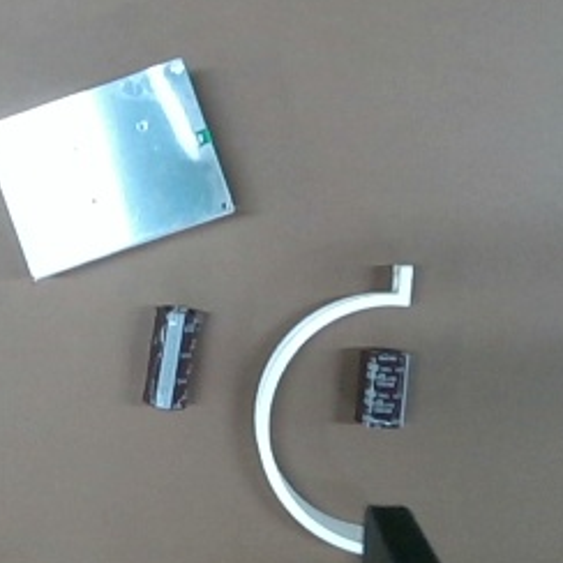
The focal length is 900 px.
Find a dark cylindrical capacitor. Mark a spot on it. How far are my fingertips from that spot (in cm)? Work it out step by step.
Where the fingertips would meet: at (98, 553), depth ≈ 16.4 cm
Dark cylindrical capacitor: at (176, 326), depth ≈ 55.4 cm
Forward = object depth - fingertip depth = 55.4 - 16.4 = 39.0 cm
Right of the fingertips ≈ 2.4 cm
Down from the fingertips ≈ 0.7 cm
Straight-line distance = √(forward² + right² + down²) = √(39.0² + 2.4² + 0.7²) = 39.1 cm
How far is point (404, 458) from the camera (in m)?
0.580
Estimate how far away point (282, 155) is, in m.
0.578
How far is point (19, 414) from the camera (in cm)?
58.9
